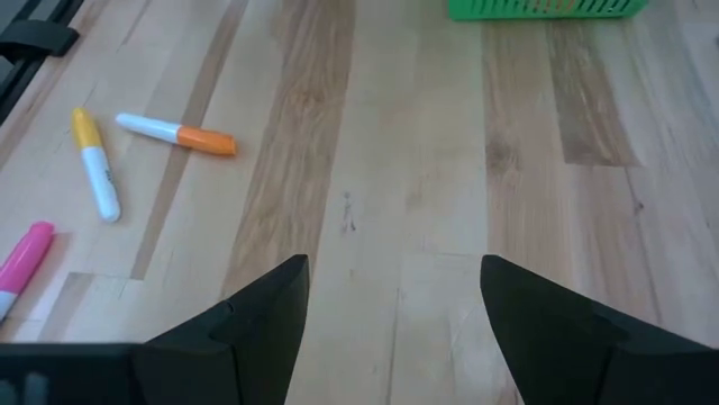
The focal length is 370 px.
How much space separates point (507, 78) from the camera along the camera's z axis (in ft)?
0.764

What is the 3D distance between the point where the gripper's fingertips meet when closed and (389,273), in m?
0.076

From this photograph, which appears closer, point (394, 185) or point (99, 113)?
point (394, 185)

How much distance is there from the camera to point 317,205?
7.95 inches

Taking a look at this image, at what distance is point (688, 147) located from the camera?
202 mm

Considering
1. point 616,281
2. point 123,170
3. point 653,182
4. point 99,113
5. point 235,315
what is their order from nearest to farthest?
1. point 235,315
2. point 616,281
3. point 653,182
4. point 123,170
5. point 99,113

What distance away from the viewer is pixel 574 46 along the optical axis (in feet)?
0.790

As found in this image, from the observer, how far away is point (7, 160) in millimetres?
230

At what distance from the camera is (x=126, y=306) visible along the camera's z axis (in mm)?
184

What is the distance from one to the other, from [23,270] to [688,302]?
0.329 meters

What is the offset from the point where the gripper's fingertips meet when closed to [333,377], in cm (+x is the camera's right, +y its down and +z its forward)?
(-2.3, 6.0, 5.4)

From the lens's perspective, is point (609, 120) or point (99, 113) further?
point (99, 113)

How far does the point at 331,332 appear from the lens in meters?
0.172

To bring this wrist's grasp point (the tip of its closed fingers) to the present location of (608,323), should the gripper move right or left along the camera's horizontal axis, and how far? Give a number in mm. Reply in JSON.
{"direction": "right", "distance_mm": 34}

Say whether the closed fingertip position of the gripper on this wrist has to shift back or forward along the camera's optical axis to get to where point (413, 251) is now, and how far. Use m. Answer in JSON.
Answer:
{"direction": "forward", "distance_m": 0.078}

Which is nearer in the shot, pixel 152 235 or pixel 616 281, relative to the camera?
pixel 616 281

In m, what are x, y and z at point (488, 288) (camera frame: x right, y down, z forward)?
(0.036, 0.023, 0.101)

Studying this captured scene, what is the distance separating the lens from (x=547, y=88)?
22.7 centimetres

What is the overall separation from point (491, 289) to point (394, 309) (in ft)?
0.275

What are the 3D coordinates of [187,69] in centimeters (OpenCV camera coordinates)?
(-12.2, -9.5, 25.6)

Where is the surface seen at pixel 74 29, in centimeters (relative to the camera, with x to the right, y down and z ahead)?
(-21.7, -13.2, 27.4)

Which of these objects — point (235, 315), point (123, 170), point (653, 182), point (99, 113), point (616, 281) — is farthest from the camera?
point (99, 113)

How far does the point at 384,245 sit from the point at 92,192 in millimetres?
177

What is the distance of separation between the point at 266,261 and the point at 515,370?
134mm

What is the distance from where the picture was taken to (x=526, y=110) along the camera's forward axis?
0.723ft

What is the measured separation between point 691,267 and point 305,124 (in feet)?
0.710

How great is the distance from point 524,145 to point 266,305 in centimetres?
18.6
